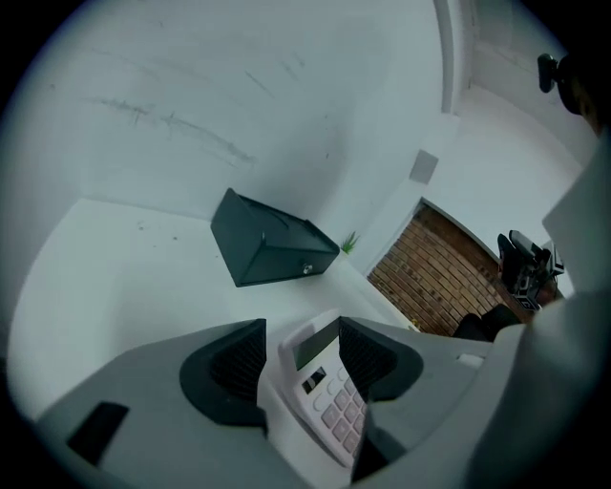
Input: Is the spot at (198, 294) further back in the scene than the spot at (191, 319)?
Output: Yes
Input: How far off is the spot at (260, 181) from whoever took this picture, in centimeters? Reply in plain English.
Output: The spot at (260, 181) appears at a camera distance of 29.0 centimeters.
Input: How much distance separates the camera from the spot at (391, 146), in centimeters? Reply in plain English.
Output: The spot at (391, 146) appears at a camera distance of 50.8 centimeters.
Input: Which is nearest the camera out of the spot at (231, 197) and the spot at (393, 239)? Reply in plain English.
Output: Between the spot at (231, 197) and the spot at (393, 239), the one closer to the camera is the spot at (231, 197).
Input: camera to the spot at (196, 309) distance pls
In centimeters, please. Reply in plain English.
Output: The range from the camera to the spot at (196, 309) is 13.7 centimeters.
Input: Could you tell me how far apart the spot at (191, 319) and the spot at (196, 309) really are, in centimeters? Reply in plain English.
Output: A string stretched from the spot at (191, 319) to the spot at (196, 309) would measure 1.4 centimeters.
